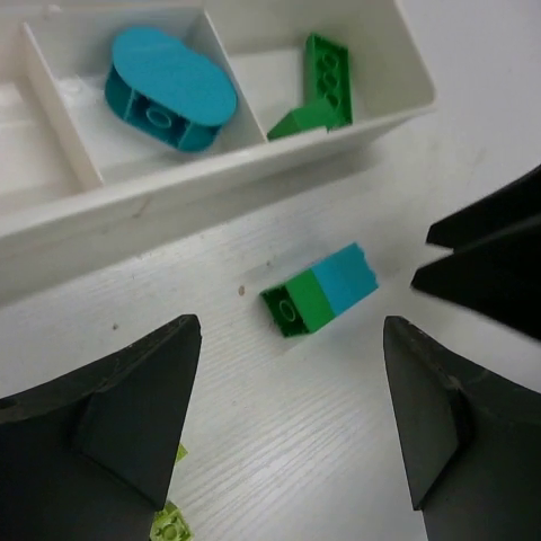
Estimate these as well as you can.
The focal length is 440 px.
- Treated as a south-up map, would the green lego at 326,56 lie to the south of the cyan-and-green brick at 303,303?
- yes
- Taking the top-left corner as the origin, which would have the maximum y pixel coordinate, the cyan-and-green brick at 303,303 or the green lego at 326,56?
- the cyan-and-green brick
